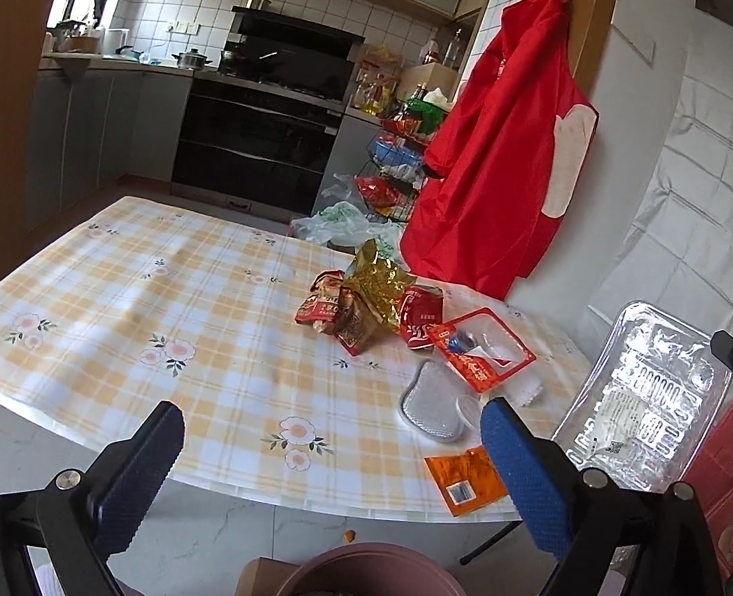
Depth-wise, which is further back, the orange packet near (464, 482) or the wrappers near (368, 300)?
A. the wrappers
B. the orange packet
A.

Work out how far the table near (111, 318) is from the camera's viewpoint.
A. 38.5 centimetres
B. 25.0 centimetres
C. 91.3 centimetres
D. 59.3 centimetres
A.

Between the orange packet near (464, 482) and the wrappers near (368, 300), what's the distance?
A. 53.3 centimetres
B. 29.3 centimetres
B.

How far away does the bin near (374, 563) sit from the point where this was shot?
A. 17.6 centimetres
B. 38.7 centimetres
B.

